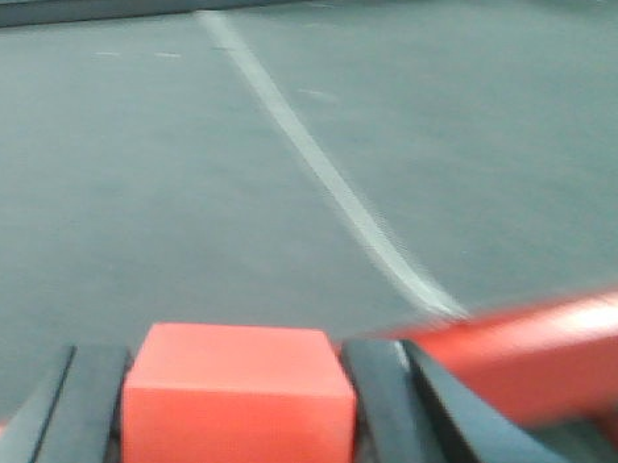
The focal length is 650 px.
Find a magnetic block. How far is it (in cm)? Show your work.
Location: (237, 413)
Edge pixels: (123, 434), (352, 434)
Size in the image = 352 - 123 = 229 px
Physical size ≈ 3.1 cm
Depth = focal length * physical size / size in the image = 650 * 3.1 / 229 = 8.8 cm
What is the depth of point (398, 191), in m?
0.655
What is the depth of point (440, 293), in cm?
52.4
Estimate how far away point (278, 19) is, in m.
1.119
